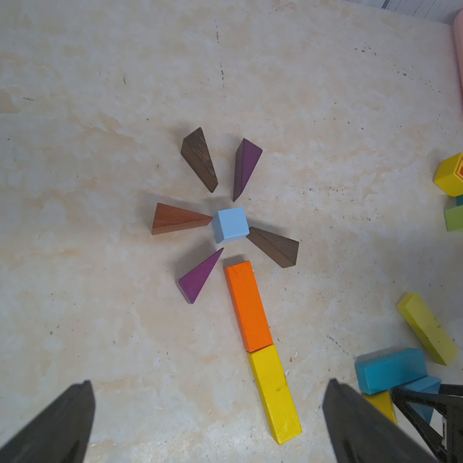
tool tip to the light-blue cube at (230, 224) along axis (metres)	0.191
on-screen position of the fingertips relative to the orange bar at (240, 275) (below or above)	below
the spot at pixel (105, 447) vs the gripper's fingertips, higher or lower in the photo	lower
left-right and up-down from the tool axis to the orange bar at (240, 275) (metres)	0.042 to the right, 0.067 down
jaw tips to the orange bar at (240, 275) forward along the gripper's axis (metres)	0.176
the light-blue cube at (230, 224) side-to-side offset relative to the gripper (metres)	0.030 to the right
